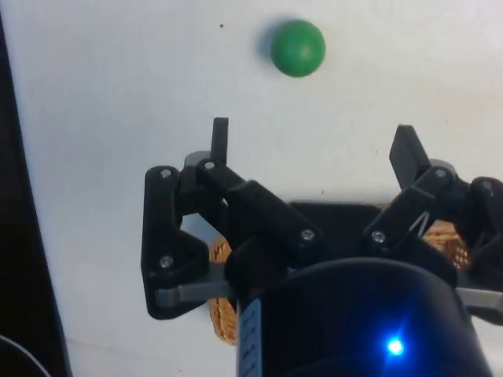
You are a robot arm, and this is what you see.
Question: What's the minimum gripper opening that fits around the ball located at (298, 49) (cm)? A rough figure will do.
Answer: 4 centimetres

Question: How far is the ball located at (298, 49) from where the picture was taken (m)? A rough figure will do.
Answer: 0.36 metres

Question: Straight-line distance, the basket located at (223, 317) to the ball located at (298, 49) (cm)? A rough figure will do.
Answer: 31 centimetres

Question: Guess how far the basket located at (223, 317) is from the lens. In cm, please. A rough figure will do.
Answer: 54 centimetres

